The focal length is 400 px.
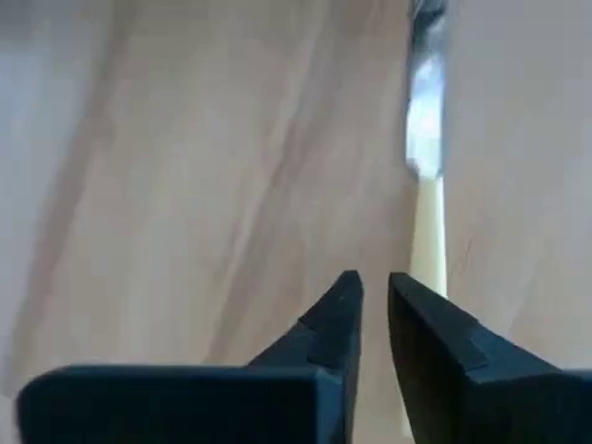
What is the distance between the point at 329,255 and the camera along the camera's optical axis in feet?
0.635

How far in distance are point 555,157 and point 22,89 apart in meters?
0.277

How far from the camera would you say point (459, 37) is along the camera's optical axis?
0.601ft

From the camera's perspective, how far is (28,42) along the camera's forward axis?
0.754ft

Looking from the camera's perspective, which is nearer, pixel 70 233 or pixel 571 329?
pixel 571 329

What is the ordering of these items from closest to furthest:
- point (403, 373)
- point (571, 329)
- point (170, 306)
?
point (403, 373), point (571, 329), point (170, 306)

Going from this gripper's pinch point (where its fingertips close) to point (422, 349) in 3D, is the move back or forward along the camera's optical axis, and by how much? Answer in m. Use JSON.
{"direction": "back", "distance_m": 0.042}

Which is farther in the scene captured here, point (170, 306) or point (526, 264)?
point (170, 306)

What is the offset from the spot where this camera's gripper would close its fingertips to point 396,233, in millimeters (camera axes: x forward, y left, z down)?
(79, -28, -15)

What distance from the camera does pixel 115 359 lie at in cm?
21.6

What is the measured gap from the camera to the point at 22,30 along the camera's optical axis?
0.757 ft

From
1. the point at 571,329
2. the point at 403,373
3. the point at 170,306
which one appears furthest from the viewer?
the point at 170,306

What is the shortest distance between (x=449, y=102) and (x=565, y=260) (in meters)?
0.091

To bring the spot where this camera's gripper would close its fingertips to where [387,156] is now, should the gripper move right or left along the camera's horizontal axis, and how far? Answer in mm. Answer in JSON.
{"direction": "right", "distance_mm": 25}

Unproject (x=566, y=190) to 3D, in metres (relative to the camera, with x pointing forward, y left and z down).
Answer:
(0.172, -0.124, -0.015)

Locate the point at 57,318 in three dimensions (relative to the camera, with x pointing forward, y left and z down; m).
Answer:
(0.223, 0.127, 0.052)

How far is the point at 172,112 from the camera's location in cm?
21.2

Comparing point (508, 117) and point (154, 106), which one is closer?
point (508, 117)

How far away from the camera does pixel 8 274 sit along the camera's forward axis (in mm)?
230

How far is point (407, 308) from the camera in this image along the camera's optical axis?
0.079 m

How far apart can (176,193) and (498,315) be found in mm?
169

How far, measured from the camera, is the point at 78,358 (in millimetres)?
220

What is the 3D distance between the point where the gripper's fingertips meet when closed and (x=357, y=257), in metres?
0.083

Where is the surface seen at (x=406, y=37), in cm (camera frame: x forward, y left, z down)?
(18.8, -5.3, -8.9)

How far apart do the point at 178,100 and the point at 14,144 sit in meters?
0.097

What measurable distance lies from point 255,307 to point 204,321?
28 millimetres

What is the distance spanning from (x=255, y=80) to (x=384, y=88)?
6.4cm
